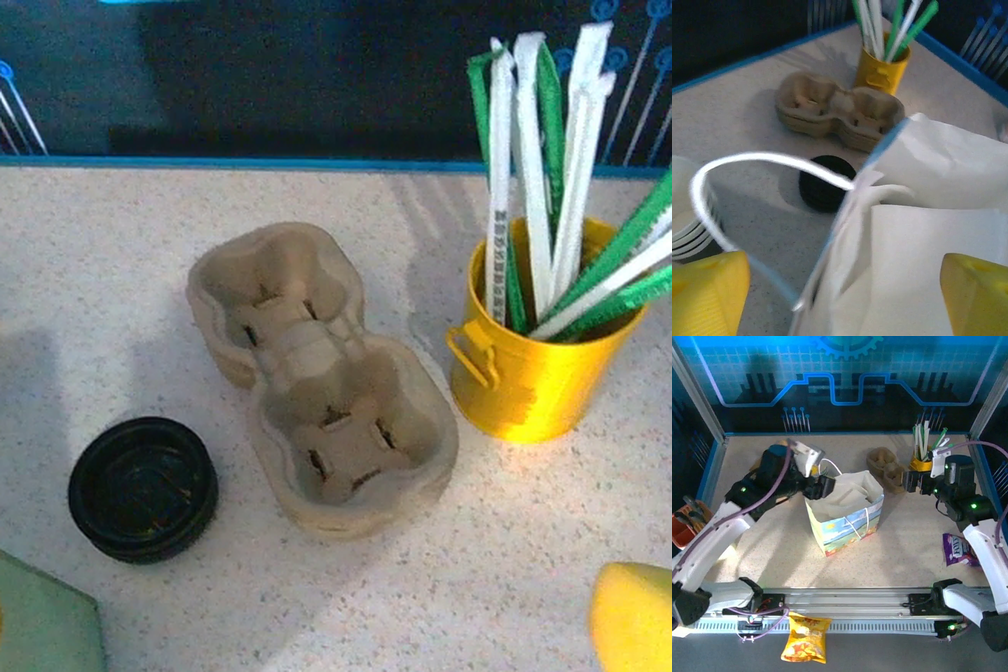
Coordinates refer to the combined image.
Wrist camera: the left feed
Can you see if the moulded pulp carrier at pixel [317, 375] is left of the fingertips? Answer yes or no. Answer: no
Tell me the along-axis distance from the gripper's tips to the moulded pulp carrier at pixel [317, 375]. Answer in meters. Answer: 0.248 meters
